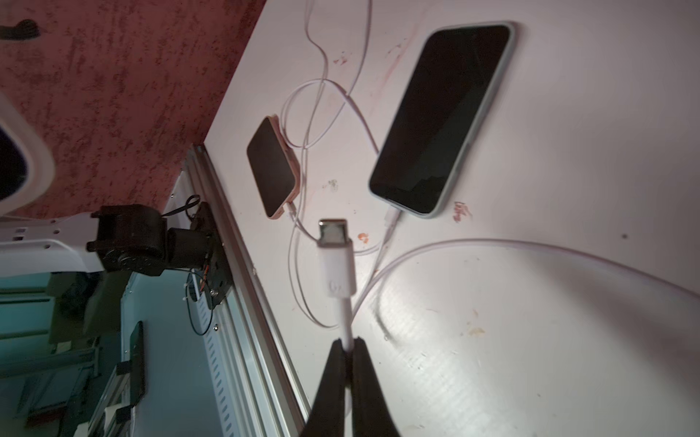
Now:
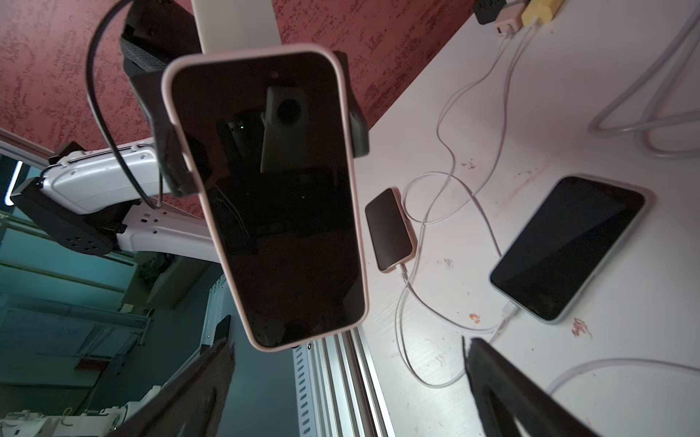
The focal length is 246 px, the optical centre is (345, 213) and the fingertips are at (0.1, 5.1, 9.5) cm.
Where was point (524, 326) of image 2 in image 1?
[408, 230]
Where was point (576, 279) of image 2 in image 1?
[451, 156]
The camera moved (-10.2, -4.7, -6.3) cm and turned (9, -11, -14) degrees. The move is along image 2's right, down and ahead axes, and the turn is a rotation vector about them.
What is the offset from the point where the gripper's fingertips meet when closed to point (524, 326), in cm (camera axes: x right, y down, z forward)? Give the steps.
Match in image 1: (408, 230)
Lens distortion: small
Corrected for the turn = (408, 230) rotated by (-9, 11, 14) degrees = (452, 295)
Shift in x = 452 − 524 = -72 px
Pixels from centre = 452 − 345 = 107 px
Depth = (focal length × move right − pixels from centre × move ahead) / shift = (246 × (-10.2) − 107 × (-6.3)) / (-72) = (-2509.2 − (-674.1)) / (-72) = -1835.1 / (-72) = 25.5 cm
Right of the camera ≈ 18.6 cm
Down from the camera ≈ 11.1 cm
From the fingertips = (right, down, depth) − fingertips = (18.6, 11.1, 25.5) − (0.1, 5.1, 9.5) = (18.5, 6.0, 16.0) cm
Between the fingers? no
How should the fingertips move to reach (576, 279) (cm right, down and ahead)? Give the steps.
Match in image 1: (451, 156)
Lens distortion: small
Corrected for the turn = (451, 156) rotated by (-9, 11, 14) degrees = (517, 227)
Shift in x = 517 − 576 = -59 px
Pixels from centre = 517 − 345 = 172 px
Depth = (focal length × move right − pixels from centre × move ahead) / shift = (246 × (-10.2) − 172 × (-6.3)) / (-59) = (-2509.2 − (-1083.6)) / (-59) = -1425.6 / (-59) = 24.2 cm
Right of the camera ≈ 22.8 cm
Down from the camera ≈ 6.1 cm
From the fingertips = (right, down, depth) − fingertips = (22.8, 6.1, 24.2) − (0.1, 5.1, 9.5) = (22.7, 1.0, 14.7) cm
Between the fingers? no
